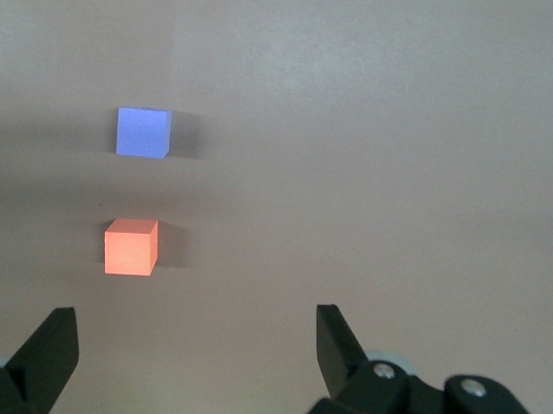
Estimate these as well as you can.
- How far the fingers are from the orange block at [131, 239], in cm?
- roughly 40.2 cm
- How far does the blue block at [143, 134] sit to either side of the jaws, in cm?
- 8.8 cm to the left
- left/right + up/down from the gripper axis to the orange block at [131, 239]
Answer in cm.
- 11.0 cm to the left and 8.5 cm down
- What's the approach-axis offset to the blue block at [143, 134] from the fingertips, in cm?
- roughly 36.2 cm
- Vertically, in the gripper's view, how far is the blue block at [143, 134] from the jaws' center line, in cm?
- 5.7 cm up
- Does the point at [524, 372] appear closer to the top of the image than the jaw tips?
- no
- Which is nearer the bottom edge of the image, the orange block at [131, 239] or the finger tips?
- the finger tips
